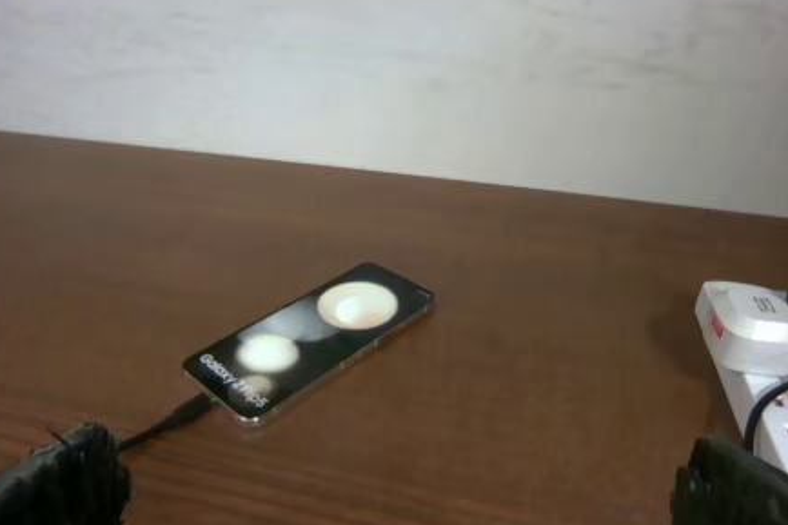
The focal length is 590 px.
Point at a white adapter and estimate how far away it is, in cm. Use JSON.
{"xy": [778, 338], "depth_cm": 32.4}
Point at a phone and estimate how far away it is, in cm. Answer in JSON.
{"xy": [296, 346], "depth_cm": 36.9}
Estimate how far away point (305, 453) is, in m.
0.306
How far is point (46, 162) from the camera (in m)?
0.619
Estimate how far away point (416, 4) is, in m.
0.553
